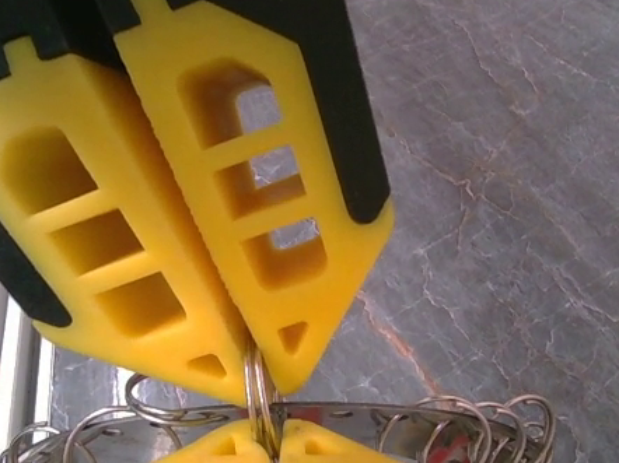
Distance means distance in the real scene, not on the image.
A straight line from the spot at column 305, row 171 to the spot at column 503, row 389 would be 217 millimetres long.
A straight line from the spot at column 391, row 353 to the spot at column 425, row 14 would be 261 millimetres long.
A straight line from the spot at column 164, row 291 to the spot at column 359, row 199 would be 37 millimetres long.
Comparing how far the spot at column 425, row 14 and the spot at column 391, row 353 are from the camera, the farther is the spot at column 425, row 14.
In this photo, of the spot at column 359, row 199 and the spot at column 503, row 389, the more distant one is the spot at column 503, row 389.
